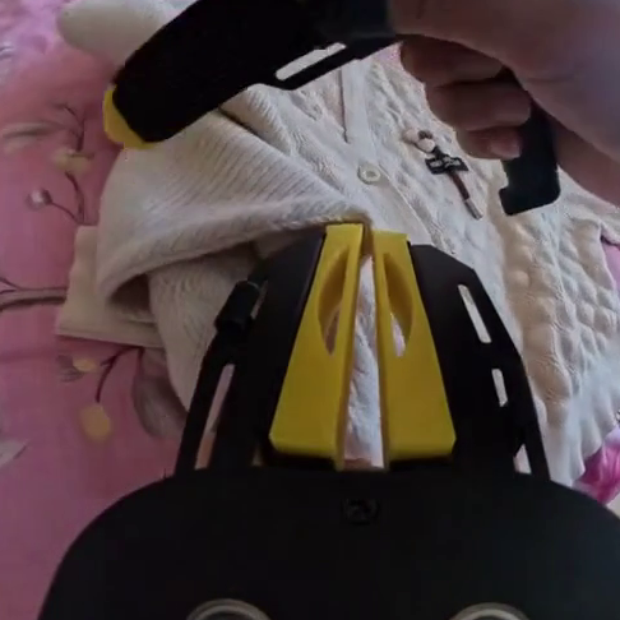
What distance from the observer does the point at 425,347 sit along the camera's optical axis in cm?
8.0

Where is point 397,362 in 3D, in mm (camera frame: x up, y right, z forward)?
(-12, 19, 78)

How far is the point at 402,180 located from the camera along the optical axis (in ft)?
0.92

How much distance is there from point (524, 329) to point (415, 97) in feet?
1.05

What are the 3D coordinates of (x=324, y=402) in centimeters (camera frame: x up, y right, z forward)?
(-1.9, 0.3, 7.4)

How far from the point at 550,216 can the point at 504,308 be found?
6.48 inches

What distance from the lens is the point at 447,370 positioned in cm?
7.5

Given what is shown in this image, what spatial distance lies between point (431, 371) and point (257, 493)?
4.3cm

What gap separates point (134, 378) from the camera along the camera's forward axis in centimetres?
16.0

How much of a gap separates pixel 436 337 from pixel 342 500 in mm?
43

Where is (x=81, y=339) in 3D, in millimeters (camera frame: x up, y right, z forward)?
(-19, -109, 156)

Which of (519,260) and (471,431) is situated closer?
(471,431)

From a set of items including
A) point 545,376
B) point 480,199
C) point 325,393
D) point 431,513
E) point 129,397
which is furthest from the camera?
point 480,199

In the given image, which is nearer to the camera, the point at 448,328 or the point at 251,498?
the point at 251,498

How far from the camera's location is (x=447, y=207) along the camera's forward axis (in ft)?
0.92

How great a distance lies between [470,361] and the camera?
2.96 inches

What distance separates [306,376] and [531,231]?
0.964 feet

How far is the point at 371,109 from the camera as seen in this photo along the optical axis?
33.6 centimetres

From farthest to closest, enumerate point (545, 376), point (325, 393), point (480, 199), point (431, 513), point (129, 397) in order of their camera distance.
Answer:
point (480, 199)
point (545, 376)
point (129, 397)
point (325, 393)
point (431, 513)

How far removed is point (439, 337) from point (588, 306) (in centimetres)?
28.8

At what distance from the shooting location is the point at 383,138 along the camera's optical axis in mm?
315

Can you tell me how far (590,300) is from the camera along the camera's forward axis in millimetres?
272

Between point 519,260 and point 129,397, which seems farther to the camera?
point 519,260
